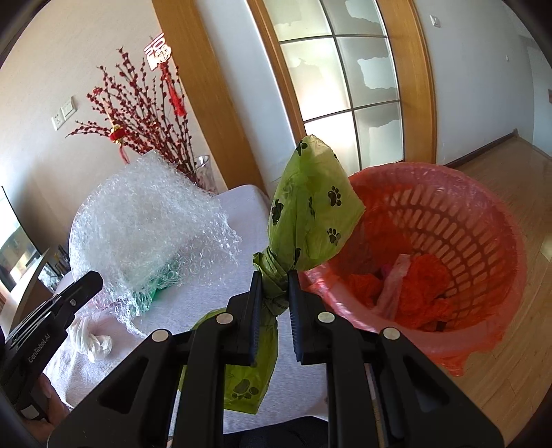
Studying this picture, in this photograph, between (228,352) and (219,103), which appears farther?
(219,103)

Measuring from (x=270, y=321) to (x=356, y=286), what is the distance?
0.257 m

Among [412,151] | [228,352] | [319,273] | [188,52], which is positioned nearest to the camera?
[228,352]

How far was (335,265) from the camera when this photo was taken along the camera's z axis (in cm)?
20.3

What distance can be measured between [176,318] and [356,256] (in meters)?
0.288

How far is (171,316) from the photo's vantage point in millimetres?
213

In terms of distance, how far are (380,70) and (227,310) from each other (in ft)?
5.286

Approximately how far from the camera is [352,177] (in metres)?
0.294

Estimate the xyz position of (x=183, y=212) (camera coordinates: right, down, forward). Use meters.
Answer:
(-0.091, -0.011, 0.197)

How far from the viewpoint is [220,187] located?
94.8cm

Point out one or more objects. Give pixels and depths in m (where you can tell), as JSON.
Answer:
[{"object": "green paw-print bag", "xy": [311, 210], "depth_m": 0.136}, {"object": "red waste basket", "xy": [483, 227]}]

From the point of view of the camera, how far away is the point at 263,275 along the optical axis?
0.117m

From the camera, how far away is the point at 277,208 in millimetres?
130

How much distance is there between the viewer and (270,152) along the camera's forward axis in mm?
917

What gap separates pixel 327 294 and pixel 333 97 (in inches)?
50.39

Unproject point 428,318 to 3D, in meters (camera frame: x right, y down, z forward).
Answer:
(0.252, 0.156, 0.258)

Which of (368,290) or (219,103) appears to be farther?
(219,103)

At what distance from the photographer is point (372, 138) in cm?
132.0
